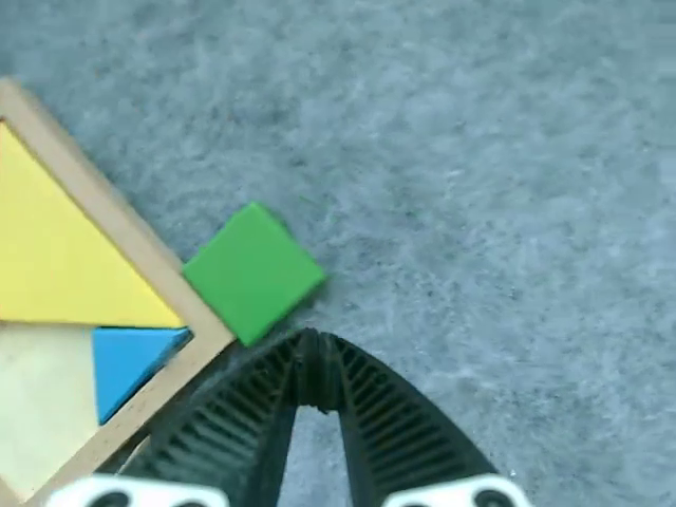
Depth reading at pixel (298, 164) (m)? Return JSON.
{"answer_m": 0.161}

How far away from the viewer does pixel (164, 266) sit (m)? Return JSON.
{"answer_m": 0.164}

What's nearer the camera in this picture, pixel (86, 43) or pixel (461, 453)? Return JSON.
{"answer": "pixel (461, 453)"}

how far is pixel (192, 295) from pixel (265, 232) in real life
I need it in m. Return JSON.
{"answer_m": 0.034}

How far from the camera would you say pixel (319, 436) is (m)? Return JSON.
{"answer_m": 0.167}

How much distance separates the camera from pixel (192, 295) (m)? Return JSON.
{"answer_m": 0.162}

